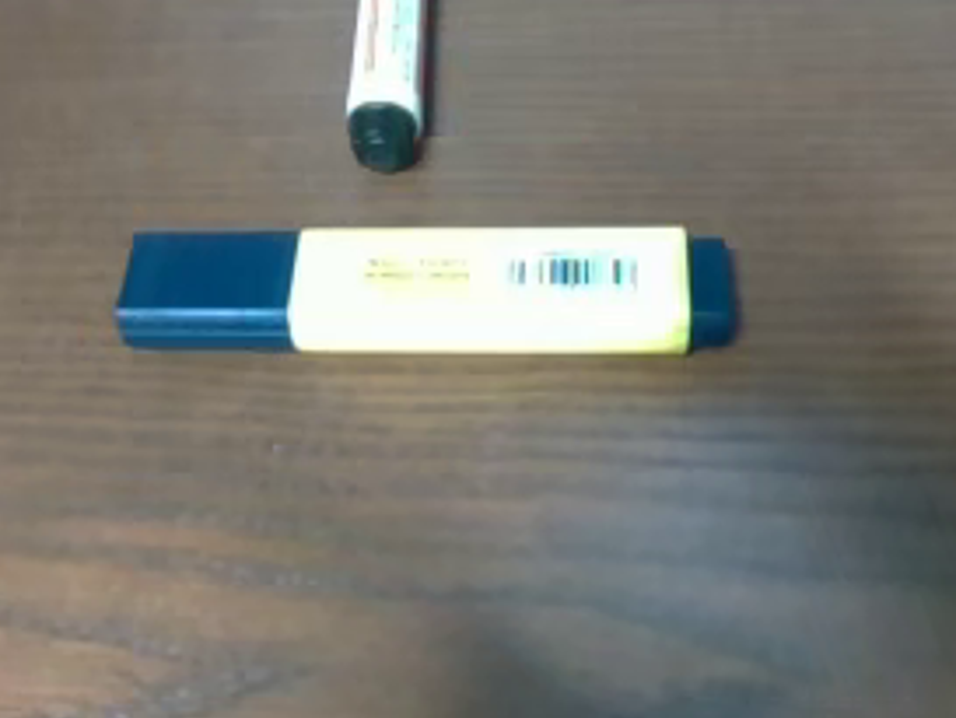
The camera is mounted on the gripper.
Question: Tell me the actual length of the yellow highlighter seen at (288, 288). (Unit: cm)
Answer: 11.6 cm

Question: Can you estimate how wide the yellow highlighter seen at (288, 288) actually is? (Unit: cm)
Answer: 2.4 cm

